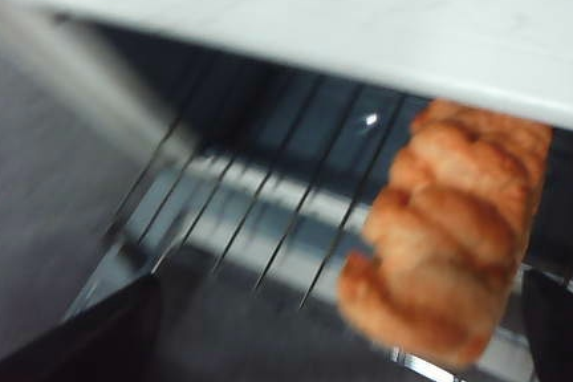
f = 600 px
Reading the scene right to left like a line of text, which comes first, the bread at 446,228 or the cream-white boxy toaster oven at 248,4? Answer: The bread.
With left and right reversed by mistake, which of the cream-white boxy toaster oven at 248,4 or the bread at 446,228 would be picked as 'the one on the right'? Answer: The cream-white boxy toaster oven.
